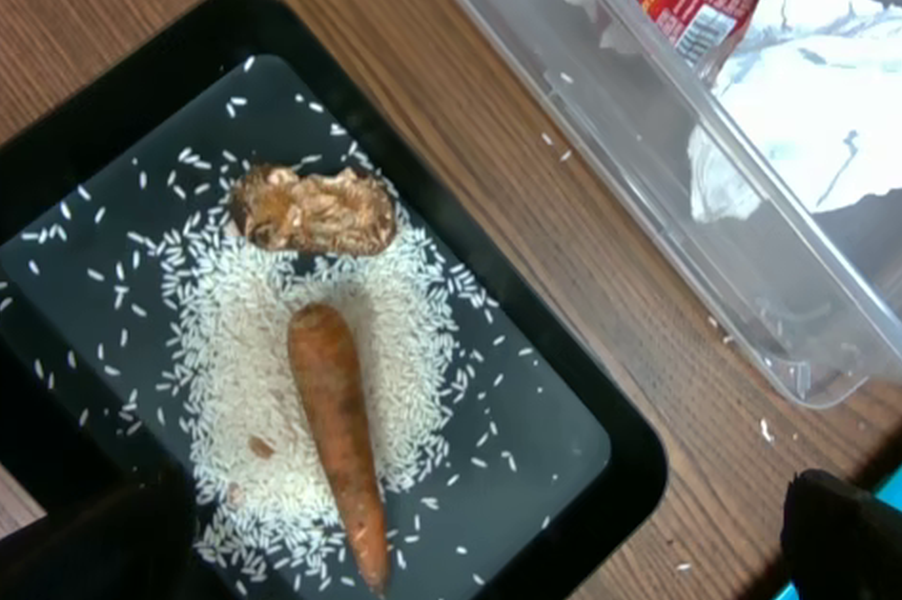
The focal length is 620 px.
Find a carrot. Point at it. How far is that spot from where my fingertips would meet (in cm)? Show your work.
Where the fingertips would meet: at (486, 496), depth ≈ 9.5 cm
Carrot: at (323, 351), depth ≈ 24.1 cm
Forward = object depth - fingertip depth = 24.1 - 9.5 = 14.6 cm
Right of the fingertips ≈ -6.5 cm
Down from the fingertips ≈ -0.5 cm
Total distance = sqrt(forward^2 + right^2 + down^2) = sqrt(14.6^2 + (-6.5)^2 + (-0.5)^2) = 16.0 cm
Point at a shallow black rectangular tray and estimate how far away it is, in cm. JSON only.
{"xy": [243, 25], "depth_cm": 25.8}
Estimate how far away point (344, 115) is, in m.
0.275
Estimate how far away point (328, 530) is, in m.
0.267
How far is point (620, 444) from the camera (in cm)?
28.2
